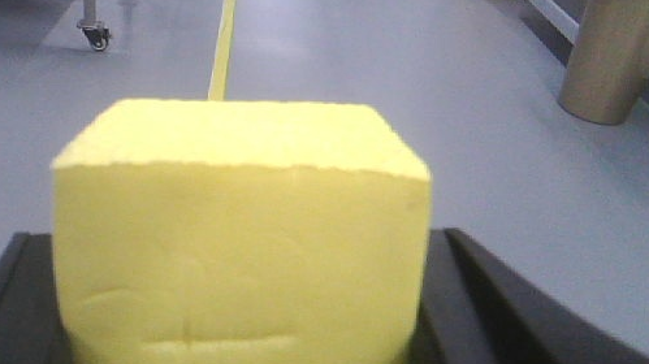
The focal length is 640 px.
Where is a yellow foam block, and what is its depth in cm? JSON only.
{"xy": [241, 243], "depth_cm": 8.6}
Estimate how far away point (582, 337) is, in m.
0.080
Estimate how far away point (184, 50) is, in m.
2.466
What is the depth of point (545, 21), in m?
3.079
